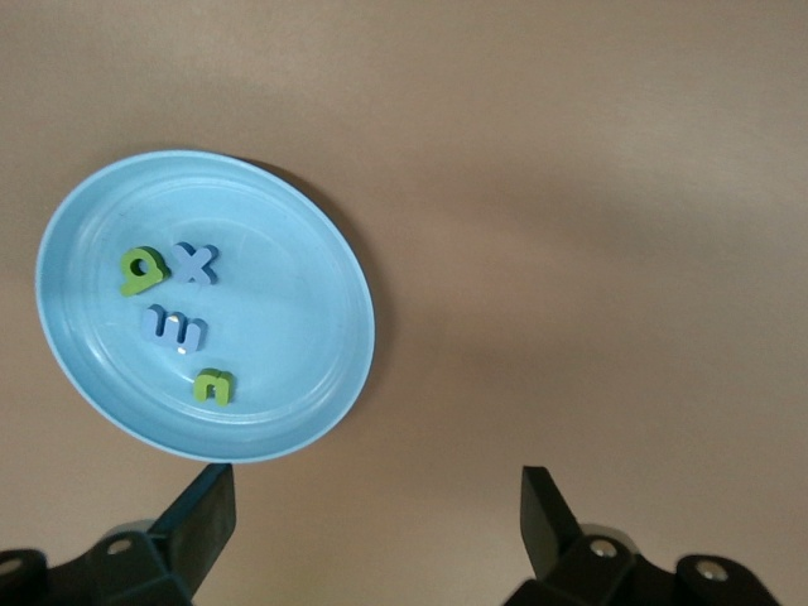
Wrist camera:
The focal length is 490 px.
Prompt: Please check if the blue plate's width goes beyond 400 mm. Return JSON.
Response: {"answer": false}

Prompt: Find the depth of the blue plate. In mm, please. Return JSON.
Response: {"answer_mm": 310}

